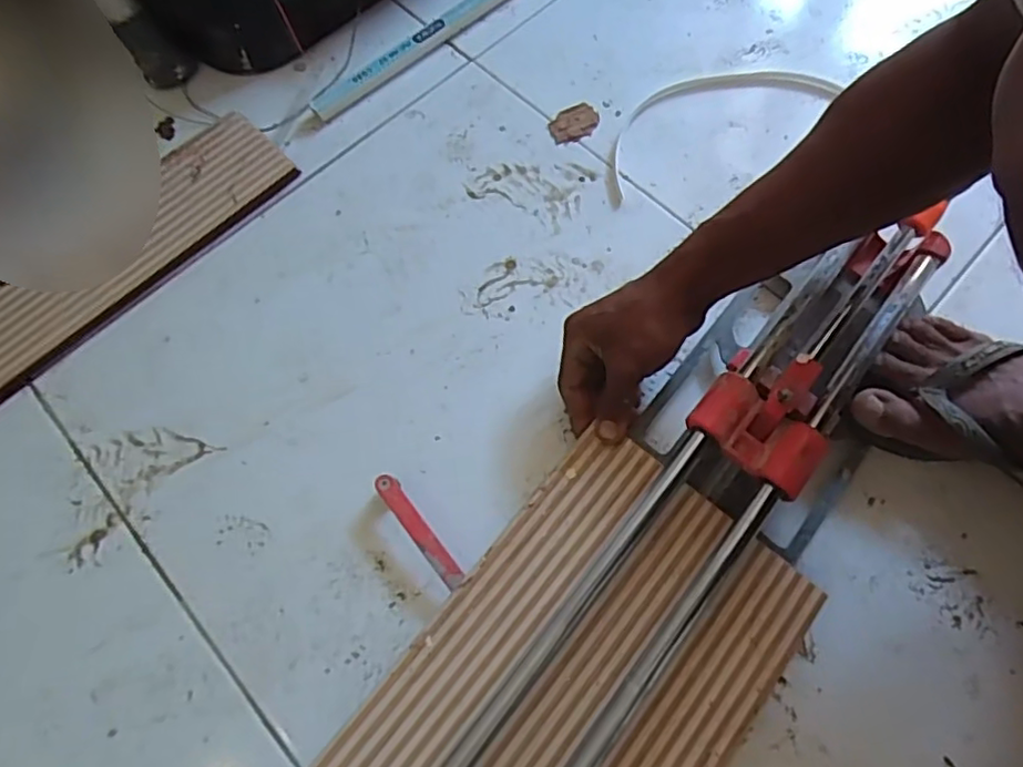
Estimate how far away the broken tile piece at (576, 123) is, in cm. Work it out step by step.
Opposite edges: (550, 135), (597, 111)
Physical size ≈ 5.3 cm
Size in the image = √((597 − 550)² + (135 − 111)²) = 53 px
Focal length ≈ 680 px
Depth = focal length × physical size / size in the image = 680 × 5.3 / 53 = 68.0 cm
